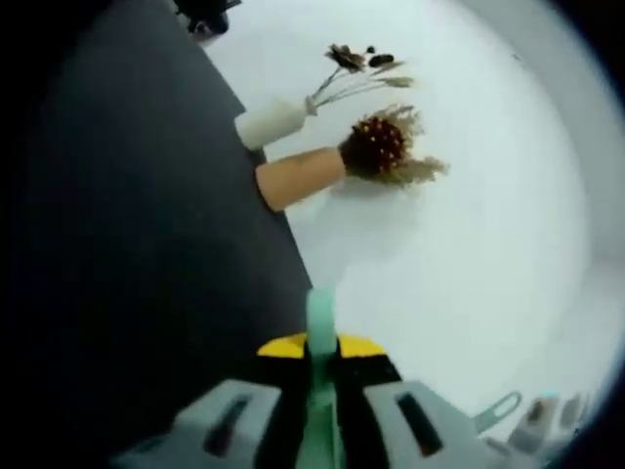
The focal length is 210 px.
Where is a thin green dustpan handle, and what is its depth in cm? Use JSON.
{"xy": [320, 318], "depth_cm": 8.6}
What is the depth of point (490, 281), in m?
0.436
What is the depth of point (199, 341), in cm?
8.4
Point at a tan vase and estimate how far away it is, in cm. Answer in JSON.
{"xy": [303, 176], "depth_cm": 31.2}
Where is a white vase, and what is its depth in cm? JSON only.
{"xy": [273, 122], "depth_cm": 29.7}
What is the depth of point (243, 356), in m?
0.114
